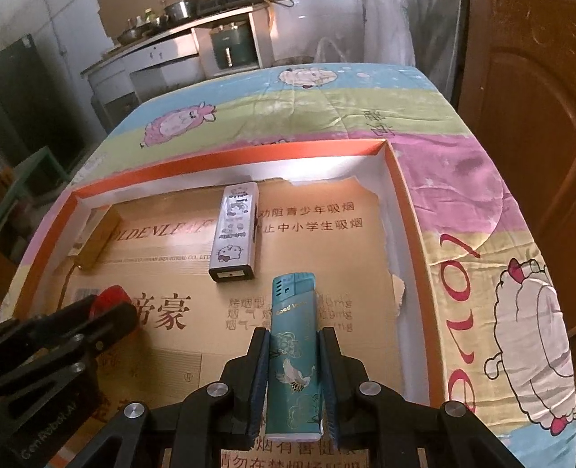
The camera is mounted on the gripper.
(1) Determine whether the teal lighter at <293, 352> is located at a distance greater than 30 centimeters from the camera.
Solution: No
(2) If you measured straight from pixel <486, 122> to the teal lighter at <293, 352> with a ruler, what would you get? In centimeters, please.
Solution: About 83.3 centimeters
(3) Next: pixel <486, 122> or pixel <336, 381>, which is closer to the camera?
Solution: Pixel <336, 381>
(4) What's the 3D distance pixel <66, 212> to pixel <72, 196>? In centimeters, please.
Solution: About 1.9 centimeters
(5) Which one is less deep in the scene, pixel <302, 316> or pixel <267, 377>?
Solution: Pixel <267, 377>
